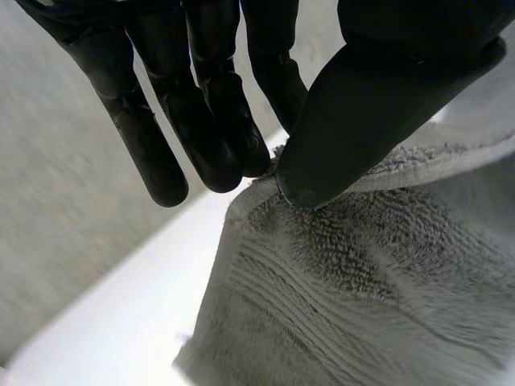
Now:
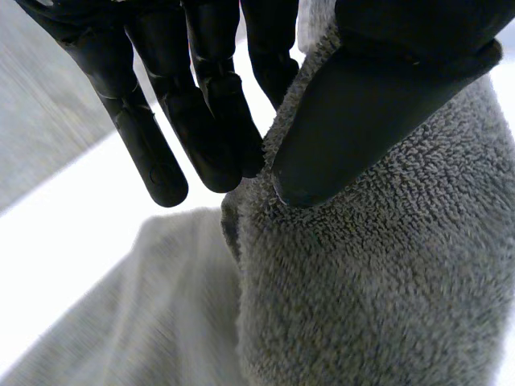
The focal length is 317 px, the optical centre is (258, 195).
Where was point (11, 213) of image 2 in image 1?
[170, 233]
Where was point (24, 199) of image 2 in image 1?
[176, 221]
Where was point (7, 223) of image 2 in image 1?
[170, 241]
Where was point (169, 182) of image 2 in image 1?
on the gripper
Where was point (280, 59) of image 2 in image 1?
on the gripper
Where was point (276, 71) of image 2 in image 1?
on the gripper
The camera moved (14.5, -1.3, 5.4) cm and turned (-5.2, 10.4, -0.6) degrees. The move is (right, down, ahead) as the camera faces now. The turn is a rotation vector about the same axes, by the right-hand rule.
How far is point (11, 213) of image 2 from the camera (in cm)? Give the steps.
Match in image 1: (170, 233)
Lens distortion: small
Without the rotation = (170, 233) rotated by (5.2, -10.4, 0.6) degrees = (105, 204)
Disparity in x = 105 - 11 = 94 px
Pixels from centre = 105 - 258 = -153 px
Depth = (focal length · move right - pixels from centre · move ahead) / disparity = (317 · 14.5 - (-153) · 5.4) / 94 = (4596.5 - (-826.2)) / 94 = 5422.7 / 94 = 57.7 cm
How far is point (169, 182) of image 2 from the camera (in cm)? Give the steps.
Match in image 1: it moves with the camera, so can't triangulate
Depth ≈ 12.4 cm
